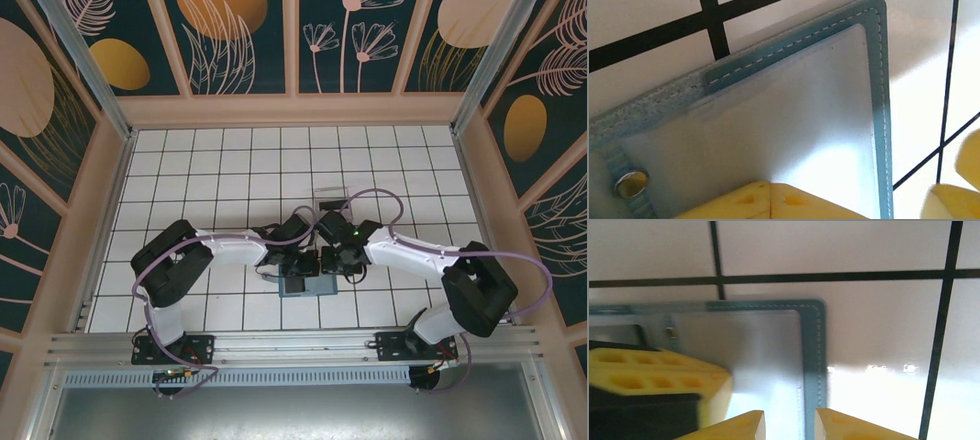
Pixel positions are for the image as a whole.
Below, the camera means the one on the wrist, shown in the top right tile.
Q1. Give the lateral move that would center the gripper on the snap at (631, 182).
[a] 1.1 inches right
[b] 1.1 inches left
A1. b

